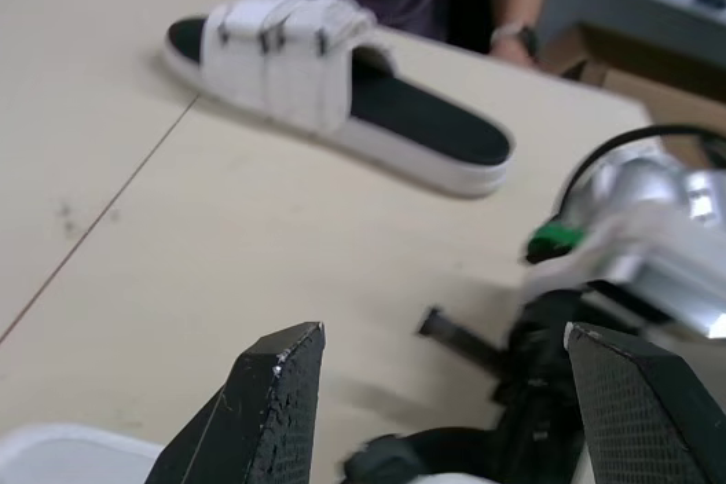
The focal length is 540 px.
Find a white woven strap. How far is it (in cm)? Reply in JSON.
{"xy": [275, 54], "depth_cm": 34.4}
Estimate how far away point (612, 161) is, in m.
0.248
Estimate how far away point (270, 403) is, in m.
0.070
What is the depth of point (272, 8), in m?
0.346
